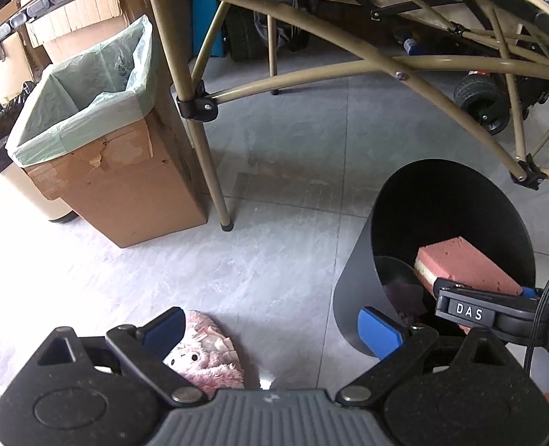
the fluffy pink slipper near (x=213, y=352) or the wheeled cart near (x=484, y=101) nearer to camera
the fluffy pink slipper

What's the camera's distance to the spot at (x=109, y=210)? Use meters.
0.432 meters

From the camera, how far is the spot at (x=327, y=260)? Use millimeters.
528 millimeters

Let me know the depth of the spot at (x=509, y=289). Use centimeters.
19.1 centimeters

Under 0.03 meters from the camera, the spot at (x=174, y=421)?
no

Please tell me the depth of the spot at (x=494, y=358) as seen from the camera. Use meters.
0.067 meters

